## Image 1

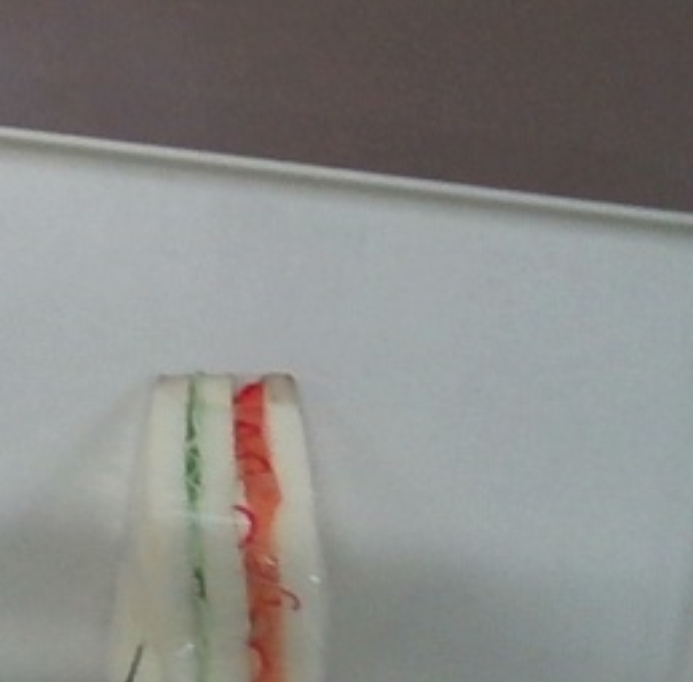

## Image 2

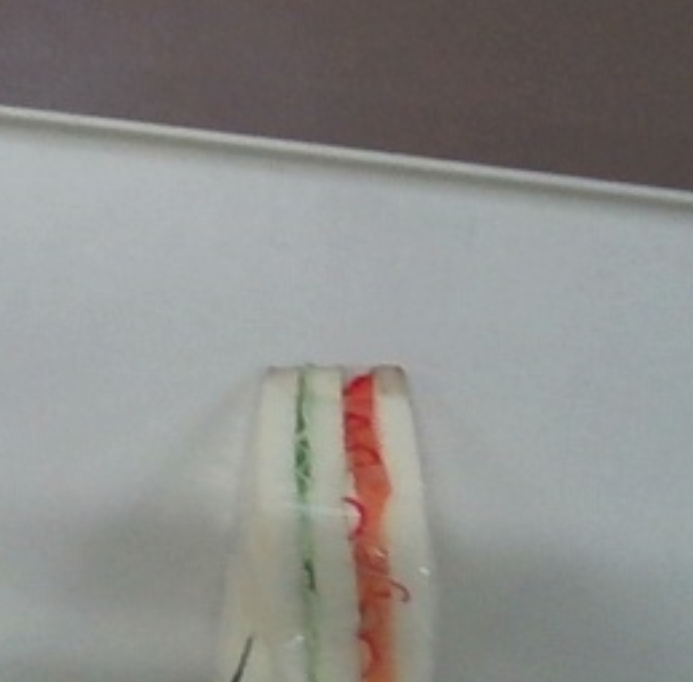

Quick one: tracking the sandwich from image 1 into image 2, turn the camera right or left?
right

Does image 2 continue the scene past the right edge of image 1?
no

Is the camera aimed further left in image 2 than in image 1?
yes

